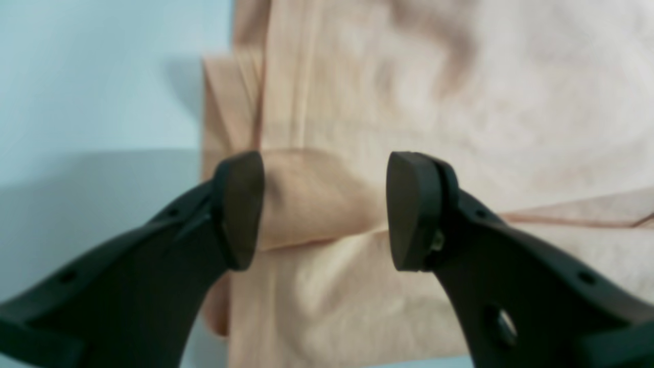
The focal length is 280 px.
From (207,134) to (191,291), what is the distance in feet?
0.243

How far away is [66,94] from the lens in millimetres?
115

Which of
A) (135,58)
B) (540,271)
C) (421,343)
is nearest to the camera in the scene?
(540,271)

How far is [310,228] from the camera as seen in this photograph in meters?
0.140

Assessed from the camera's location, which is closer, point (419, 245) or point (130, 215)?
point (419, 245)

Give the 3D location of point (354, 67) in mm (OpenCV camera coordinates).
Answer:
(10, -55, 129)

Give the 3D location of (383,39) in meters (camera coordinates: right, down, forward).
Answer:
(0.024, -0.068, 0.128)

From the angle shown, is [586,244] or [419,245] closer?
[419,245]

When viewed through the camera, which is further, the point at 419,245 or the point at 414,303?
the point at 414,303

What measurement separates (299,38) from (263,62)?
0.019m

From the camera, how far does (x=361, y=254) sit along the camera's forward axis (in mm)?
141

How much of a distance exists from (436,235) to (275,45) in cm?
10.2

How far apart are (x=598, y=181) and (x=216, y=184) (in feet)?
0.687

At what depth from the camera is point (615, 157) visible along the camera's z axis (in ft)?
0.518

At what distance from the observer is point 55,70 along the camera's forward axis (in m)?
0.113

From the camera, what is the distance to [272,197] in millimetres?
135

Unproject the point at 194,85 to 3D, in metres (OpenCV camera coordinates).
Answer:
(-0.060, -0.044, 0.121)

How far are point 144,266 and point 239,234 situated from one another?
0.107ft

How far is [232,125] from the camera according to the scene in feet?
0.413

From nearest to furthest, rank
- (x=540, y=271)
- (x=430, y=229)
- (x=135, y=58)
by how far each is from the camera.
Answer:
(x=540, y=271) → (x=430, y=229) → (x=135, y=58)

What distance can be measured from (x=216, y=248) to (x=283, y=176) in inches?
2.25

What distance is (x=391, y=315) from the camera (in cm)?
15.2

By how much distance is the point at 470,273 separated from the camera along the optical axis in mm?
75
